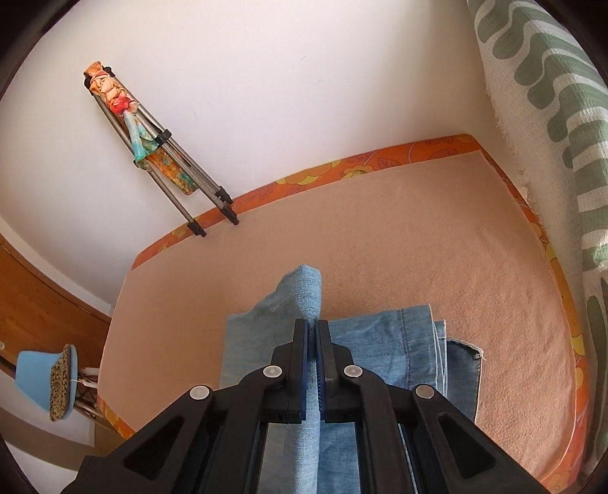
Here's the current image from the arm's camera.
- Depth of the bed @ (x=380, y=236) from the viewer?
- 11.5 inches from the camera.
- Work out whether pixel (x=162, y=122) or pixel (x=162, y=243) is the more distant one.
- My answer is pixel (x=162, y=243).
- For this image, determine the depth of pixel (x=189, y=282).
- Depth: 16.8 inches.
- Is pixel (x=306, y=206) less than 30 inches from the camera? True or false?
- True
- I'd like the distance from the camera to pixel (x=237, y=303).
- Estimated at 13.2 inches.
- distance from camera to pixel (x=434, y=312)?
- Pixel (x=434, y=312) sits about 8.2 inches away.
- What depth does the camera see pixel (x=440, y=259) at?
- That's 9.3 inches.
